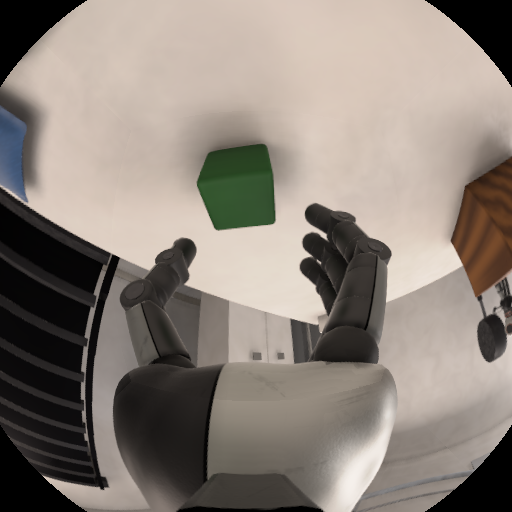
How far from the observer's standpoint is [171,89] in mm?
84

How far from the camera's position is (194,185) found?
0.531ft

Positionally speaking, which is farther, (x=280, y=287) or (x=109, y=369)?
(x=109, y=369)

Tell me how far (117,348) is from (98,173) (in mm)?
2067

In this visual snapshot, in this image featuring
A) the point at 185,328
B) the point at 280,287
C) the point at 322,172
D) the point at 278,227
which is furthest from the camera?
the point at 185,328

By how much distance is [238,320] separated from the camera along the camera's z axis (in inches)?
58.19

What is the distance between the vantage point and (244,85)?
0.089 meters

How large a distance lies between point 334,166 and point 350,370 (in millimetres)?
167

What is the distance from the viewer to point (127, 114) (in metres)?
0.091

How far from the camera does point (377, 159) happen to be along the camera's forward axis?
0.135 metres

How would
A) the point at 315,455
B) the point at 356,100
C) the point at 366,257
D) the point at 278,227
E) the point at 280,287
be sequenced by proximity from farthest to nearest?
1. the point at 280,287
2. the point at 278,227
3. the point at 356,100
4. the point at 366,257
5. the point at 315,455

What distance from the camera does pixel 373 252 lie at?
0.068 m

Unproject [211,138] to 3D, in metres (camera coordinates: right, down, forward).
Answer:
(-0.036, -0.094, 0.124)

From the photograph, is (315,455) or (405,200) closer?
(315,455)

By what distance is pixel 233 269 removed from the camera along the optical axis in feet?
0.978

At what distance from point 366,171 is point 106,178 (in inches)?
10.47

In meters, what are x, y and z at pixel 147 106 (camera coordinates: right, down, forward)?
(-0.083, -0.114, 0.091)

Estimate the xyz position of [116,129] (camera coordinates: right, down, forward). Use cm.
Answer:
(-11.8, -10.7, 9.8)

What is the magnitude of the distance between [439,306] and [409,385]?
1.259 m

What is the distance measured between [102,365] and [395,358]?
3739 millimetres

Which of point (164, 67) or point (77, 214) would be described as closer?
point (164, 67)

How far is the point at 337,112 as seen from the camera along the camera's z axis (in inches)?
4.08

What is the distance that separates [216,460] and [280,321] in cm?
204.9
